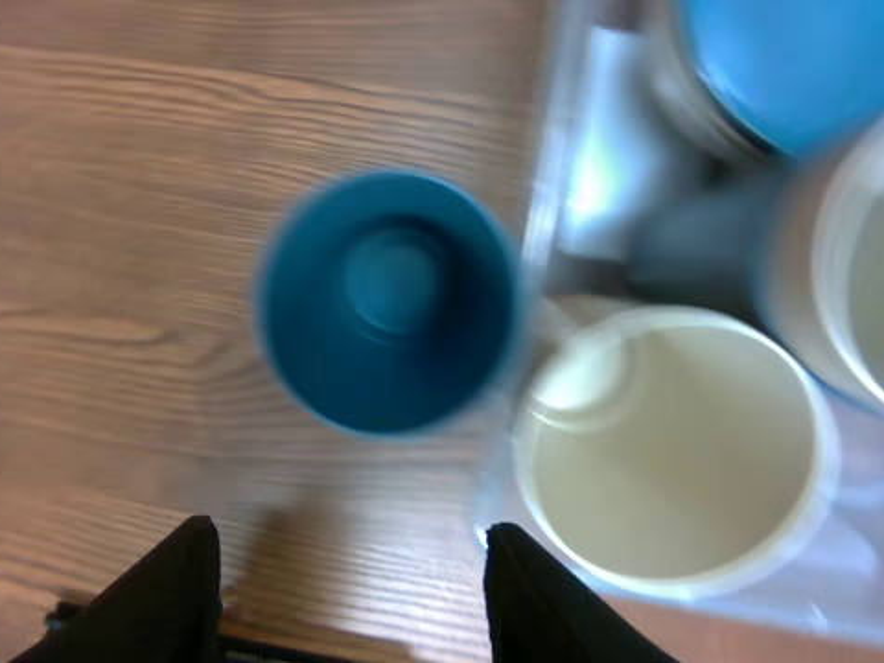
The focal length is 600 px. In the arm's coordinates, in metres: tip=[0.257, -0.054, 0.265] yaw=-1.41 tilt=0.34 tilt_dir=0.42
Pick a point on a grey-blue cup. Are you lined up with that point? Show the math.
Grey-blue cup: at (389, 269)
Going straight down, the gripper lands at: (396, 335)
Gap right in the picture ≈ -0.005 m
Gap up in the picture ≈ 0.038 m
Picture right, in the arm's axes = (cos(yaw), sin(yaw)) = (cos(-1.41), sin(-1.41)) = (0.160, -0.987)
Picture up, in the arm's axes = (-sin(yaw), cos(yaw)) = (0.987, 0.160)
Move = gap right × picture right + gap up × picture up = -0.005 × (0.160, -0.987) + 0.038 × (0.987, 0.160) = (0.037, 0.011) m
New position = tip + move = (0.257, -0.054) + (0.037, 0.011) = (0.294, -0.043) m
Distance to move = √(0.037² + 0.011²) = 0.039 m
Lined up (within 0.02 m)? 0.039 ≥ 0.02, so no
